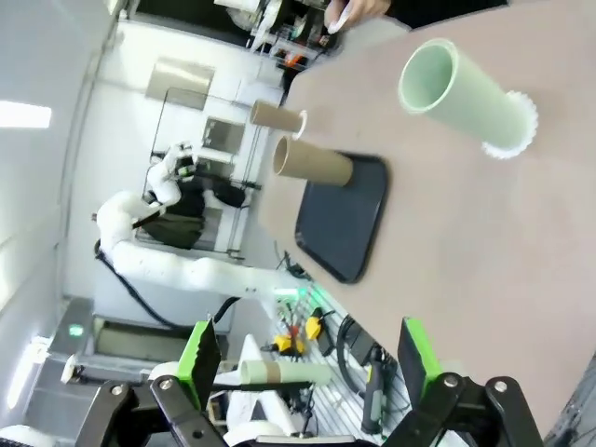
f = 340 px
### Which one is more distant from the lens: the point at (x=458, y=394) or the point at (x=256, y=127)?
The point at (x=256, y=127)

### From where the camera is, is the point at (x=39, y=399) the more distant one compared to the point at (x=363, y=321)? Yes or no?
Yes

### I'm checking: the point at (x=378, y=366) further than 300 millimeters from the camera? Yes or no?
Yes

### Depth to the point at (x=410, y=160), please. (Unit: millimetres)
~552 millimeters

